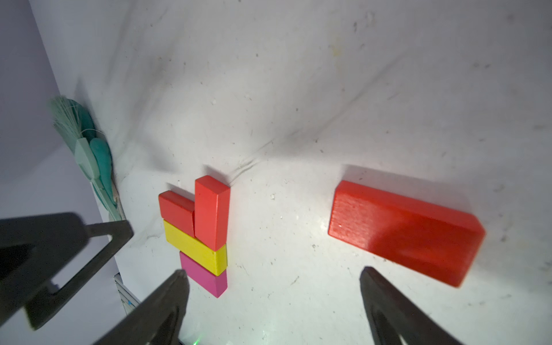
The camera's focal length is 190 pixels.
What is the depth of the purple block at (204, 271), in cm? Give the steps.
Real size ≈ 6.6 cm
Opposite edges: (180, 253), (226, 288)
Apparent size = √((226 − 180)² + (288 − 253)²) = 58 px
Depth = focal length × real size ÷ apparent size = 190 × 6.6 ÷ 58 = 21.6 cm
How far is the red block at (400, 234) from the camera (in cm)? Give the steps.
Real size ≈ 3.1 cm
Opposite edges: (390, 260), (415, 199)
Apparent size = √((415 − 390)² + (260 − 199)²) = 66 px
Depth = focal length × real size ÷ apparent size = 190 × 3.1 ÷ 66 = 8.9 cm
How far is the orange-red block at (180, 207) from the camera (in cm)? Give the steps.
Real size ≈ 3.4 cm
Opposite edges: (172, 224), (186, 198)
Apparent size = √((186 − 172)² + (224 − 198)²) = 30 px
Depth = focal length × real size ÷ apparent size = 190 × 3.4 ÷ 30 = 21.5 cm
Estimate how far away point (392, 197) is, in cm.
9.8
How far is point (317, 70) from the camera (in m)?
0.11
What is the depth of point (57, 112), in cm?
27.4
